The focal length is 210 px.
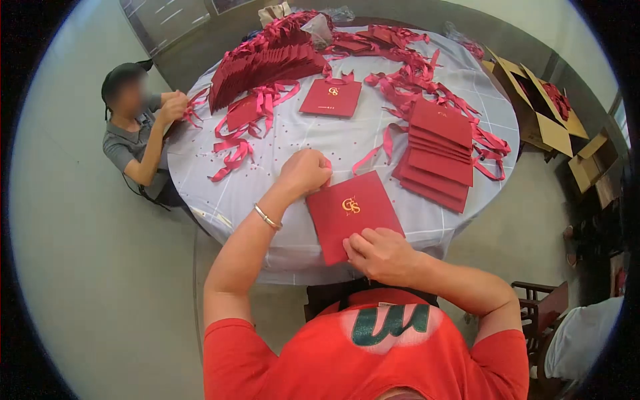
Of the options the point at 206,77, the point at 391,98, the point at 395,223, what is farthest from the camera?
the point at 206,77

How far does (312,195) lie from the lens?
15.31 inches

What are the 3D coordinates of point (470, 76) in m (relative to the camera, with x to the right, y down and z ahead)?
(0.509, -0.438, 0.477)

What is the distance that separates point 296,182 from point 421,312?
0.273 meters

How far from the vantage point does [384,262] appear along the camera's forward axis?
0.853 ft

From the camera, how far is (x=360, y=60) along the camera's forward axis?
591 millimetres

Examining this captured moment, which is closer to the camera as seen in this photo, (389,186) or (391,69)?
(389,186)

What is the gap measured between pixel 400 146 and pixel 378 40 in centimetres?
52.7

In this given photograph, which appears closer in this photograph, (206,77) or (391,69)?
(391,69)

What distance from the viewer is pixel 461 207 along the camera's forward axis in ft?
1.094

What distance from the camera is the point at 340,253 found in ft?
1.072

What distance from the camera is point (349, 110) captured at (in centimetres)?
47.4

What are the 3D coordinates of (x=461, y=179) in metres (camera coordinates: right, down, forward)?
(0.254, -0.043, 0.320)

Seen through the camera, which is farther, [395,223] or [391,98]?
[391,98]

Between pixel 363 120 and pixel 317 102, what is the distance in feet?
0.436

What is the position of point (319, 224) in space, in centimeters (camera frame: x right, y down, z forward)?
(-1.0, 3.8, 36.0)

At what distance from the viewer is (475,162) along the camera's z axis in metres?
0.370

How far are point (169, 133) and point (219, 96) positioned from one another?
20.8 cm

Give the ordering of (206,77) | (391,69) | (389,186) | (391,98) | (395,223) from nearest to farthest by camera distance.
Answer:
(395,223) < (389,186) < (391,98) < (391,69) < (206,77)

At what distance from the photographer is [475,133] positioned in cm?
39.5

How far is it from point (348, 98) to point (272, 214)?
14.62 inches

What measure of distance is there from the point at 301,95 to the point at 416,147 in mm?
362

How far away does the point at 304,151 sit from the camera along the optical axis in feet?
1.106
